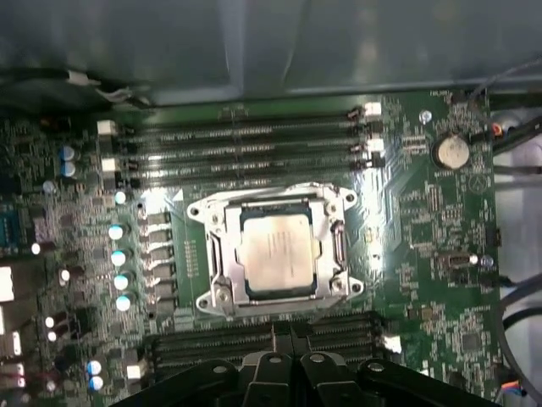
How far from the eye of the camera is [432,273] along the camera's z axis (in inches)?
8.37

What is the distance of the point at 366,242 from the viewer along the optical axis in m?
0.209

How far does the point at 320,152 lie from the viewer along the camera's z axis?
20.3 cm

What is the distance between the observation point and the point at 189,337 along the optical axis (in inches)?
7.88

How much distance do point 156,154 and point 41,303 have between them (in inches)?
4.37

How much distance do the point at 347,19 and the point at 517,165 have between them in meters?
0.187

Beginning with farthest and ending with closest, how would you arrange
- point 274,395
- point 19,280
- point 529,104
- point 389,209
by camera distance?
point 529,104
point 389,209
point 19,280
point 274,395

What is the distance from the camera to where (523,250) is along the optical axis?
9.12 inches

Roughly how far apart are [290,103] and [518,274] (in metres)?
0.197

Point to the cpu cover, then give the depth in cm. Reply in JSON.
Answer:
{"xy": [222, 254], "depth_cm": 19.8}

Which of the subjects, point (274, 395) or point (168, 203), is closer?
point (274, 395)

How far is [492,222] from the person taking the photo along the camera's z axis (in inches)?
8.44

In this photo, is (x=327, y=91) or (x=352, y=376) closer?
(x=352, y=376)

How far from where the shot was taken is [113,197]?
0.195 m

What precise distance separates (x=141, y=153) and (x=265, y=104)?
0.255 feet

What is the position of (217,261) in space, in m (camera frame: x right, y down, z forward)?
(-0.030, 0.032, 0.198)

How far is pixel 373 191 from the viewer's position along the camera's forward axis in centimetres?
20.8

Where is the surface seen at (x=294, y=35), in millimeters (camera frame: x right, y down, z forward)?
(10, -65, 127)

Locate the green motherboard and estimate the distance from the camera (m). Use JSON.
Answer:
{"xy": [423, 280], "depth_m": 0.213}
